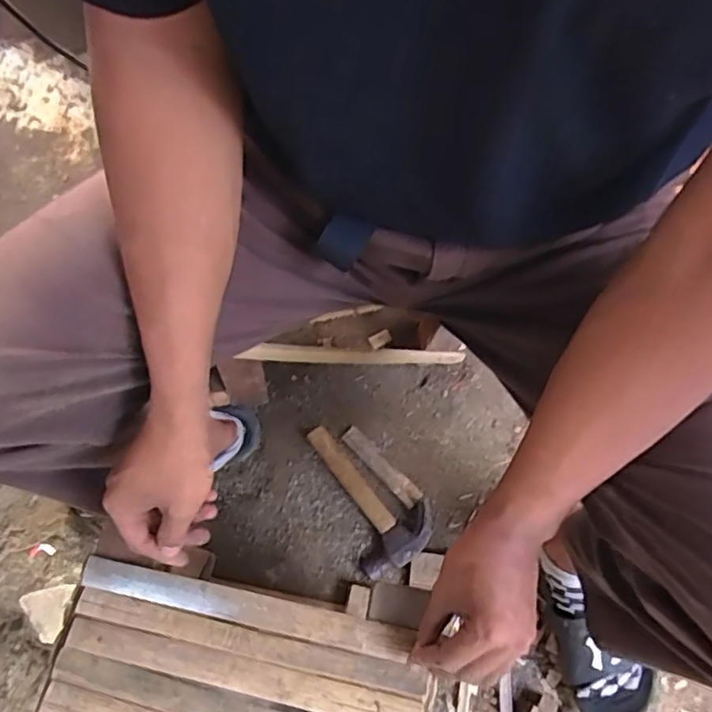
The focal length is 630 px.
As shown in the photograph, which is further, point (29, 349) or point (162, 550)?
point (162, 550)

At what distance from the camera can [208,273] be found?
430mm

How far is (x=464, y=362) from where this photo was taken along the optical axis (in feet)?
3.098

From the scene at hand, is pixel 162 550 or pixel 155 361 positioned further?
pixel 162 550

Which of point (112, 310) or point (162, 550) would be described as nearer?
point (112, 310)

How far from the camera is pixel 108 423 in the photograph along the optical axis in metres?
0.481

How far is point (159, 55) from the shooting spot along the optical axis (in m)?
0.362

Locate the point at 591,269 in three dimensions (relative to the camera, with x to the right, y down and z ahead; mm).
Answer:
(171, -62, 484)

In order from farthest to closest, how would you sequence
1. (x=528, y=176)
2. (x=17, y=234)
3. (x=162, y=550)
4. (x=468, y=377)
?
(x=468, y=377) > (x=162, y=550) > (x=17, y=234) > (x=528, y=176)

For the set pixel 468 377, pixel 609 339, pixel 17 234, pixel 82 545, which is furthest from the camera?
pixel 468 377

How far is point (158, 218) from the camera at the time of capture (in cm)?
39.9

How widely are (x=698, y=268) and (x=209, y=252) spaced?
287 millimetres

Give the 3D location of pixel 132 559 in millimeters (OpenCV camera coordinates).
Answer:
(-200, 182, 535)

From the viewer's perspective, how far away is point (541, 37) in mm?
255

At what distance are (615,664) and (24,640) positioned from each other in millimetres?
758

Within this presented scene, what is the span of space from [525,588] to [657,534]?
0.100 meters

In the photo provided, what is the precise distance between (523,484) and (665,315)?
151 mm

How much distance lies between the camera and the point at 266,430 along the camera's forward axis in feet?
2.899

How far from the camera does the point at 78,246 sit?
1.385ft

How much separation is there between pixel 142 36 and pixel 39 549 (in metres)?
0.712

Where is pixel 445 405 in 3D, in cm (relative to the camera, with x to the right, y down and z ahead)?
(12.7, 7.4, 91.7)

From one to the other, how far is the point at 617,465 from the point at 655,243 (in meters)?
0.145

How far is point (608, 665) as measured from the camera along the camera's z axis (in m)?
0.757
